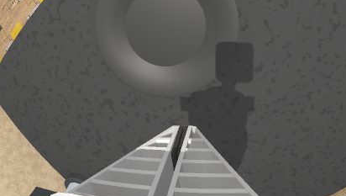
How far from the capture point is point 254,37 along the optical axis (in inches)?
12.51

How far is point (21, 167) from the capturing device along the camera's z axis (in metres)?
0.51

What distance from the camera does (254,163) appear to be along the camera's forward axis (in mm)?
425

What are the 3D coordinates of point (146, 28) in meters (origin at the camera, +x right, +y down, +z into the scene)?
(-0.042, -0.101, 0.335)

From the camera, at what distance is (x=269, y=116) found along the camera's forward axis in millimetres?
373

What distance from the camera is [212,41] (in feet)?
1.06

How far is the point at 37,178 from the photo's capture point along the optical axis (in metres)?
0.54

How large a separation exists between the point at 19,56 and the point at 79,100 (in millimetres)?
159

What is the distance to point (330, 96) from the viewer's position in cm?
33.6

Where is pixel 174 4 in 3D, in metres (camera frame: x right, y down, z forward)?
(-0.003, -0.130, 0.313)

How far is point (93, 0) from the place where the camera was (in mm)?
332

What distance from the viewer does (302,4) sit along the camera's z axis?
0.924 ft

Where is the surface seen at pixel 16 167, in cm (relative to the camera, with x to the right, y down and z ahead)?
(-41.4, 17.0, 50.2)
